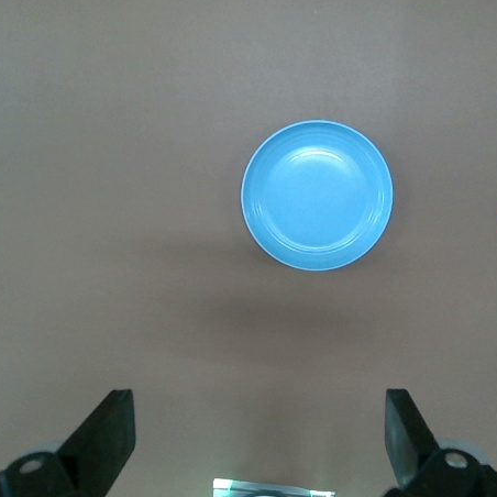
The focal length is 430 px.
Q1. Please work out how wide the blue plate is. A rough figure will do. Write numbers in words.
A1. twenty centimetres

